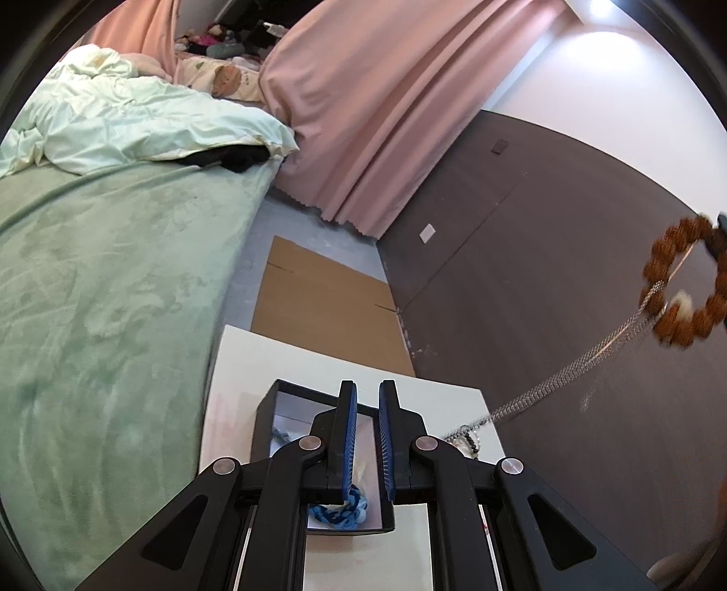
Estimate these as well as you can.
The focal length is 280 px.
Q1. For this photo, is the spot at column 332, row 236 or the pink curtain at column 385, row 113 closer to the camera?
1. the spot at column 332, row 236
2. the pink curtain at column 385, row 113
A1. 2.

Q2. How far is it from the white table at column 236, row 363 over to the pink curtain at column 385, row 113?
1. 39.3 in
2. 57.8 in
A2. 2.

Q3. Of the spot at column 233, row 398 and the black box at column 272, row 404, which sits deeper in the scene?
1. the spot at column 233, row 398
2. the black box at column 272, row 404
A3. 1.

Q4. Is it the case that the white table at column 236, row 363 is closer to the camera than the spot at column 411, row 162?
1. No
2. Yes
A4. 2.

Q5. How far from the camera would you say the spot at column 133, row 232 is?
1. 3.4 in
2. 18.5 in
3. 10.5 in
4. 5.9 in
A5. 3.

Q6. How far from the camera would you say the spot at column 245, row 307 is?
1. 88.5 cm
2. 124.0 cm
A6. 1.

